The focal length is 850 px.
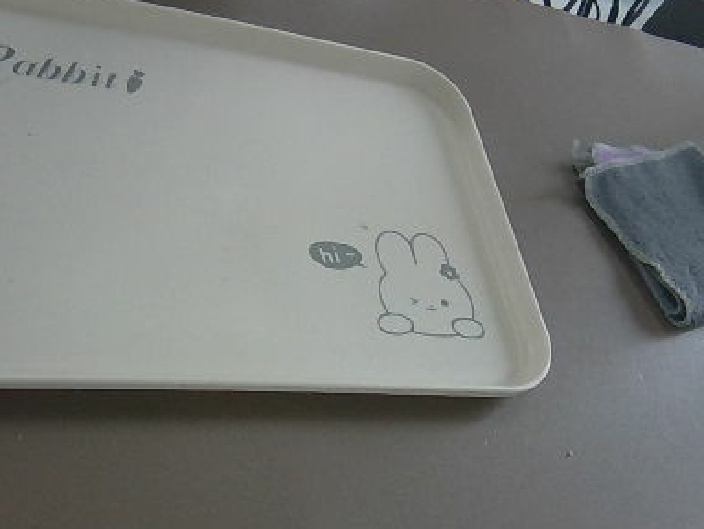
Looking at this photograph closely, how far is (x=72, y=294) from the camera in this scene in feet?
1.13

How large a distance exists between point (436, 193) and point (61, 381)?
0.776 feet

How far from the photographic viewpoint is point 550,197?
0.52 m

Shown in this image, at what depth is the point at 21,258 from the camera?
1.132 ft

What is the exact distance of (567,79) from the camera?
1.966 feet

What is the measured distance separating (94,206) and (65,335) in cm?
6.7

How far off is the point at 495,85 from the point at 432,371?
236 millimetres

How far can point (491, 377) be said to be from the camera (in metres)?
0.41

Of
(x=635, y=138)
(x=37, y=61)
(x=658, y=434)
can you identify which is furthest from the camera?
(x=635, y=138)

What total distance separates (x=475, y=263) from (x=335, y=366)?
0.11m

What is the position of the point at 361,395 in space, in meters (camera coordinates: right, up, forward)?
(0.004, -0.058, 0.375)

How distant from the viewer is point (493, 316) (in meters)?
0.44

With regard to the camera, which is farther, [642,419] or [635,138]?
[635,138]

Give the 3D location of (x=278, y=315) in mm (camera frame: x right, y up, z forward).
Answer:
(-33, -23, 381)

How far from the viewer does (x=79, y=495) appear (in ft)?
0.98

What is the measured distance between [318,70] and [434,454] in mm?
234

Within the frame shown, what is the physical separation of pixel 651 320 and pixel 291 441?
24.3 cm

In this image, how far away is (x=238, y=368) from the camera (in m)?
0.35

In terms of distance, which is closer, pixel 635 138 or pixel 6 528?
pixel 6 528

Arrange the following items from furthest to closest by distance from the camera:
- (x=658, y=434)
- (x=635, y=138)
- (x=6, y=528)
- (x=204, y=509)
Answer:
(x=635, y=138) → (x=658, y=434) → (x=204, y=509) → (x=6, y=528)

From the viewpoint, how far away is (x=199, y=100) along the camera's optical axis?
1.443ft

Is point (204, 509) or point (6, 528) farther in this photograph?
point (204, 509)

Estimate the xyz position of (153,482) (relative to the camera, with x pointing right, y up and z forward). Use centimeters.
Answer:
(-7.4, -8.1, 31.3)
